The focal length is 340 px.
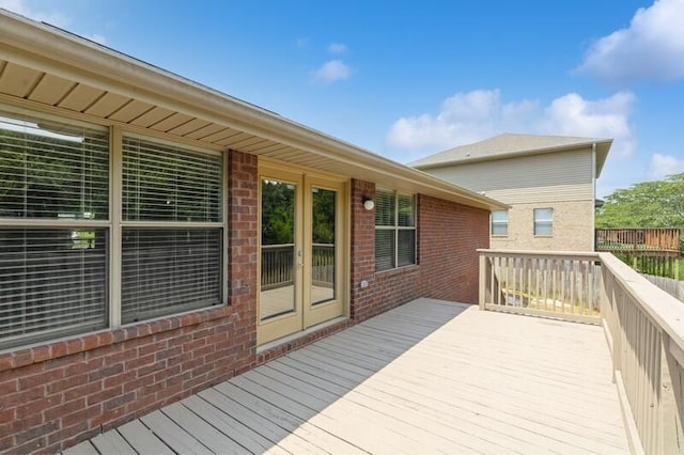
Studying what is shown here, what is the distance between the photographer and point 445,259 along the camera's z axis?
853cm

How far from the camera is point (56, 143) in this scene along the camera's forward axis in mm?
2295

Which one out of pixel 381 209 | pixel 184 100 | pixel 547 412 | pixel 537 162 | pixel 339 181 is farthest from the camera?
pixel 537 162

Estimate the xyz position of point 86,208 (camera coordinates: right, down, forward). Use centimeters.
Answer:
(-185, -14, 244)

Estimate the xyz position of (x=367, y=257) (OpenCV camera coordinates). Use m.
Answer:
(0.41, 0.49, 5.45)

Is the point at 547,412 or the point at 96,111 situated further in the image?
the point at 547,412

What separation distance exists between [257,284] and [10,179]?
2220mm

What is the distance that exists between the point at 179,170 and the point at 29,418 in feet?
6.51

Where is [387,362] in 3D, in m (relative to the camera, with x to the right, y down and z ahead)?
(0.51, 1.51, 3.77)

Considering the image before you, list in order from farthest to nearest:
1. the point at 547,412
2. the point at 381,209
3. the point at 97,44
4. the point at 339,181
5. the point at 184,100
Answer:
the point at 381,209
the point at 339,181
the point at 547,412
the point at 184,100
the point at 97,44

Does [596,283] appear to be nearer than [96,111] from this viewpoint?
No

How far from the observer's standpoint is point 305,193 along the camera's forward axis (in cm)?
446

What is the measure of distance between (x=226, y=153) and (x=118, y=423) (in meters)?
2.41

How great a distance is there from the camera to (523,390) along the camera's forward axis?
3.16 meters

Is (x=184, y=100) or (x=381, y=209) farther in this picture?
(x=381, y=209)

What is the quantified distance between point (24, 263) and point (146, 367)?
3.79 ft

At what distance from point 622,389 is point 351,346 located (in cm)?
267

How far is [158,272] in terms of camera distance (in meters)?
2.87

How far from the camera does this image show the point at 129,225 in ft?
8.70

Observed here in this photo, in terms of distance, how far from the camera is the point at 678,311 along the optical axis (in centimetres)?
144

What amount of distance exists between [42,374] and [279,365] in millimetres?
2037

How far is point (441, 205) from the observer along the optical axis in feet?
27.3

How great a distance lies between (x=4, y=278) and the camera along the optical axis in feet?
6.89
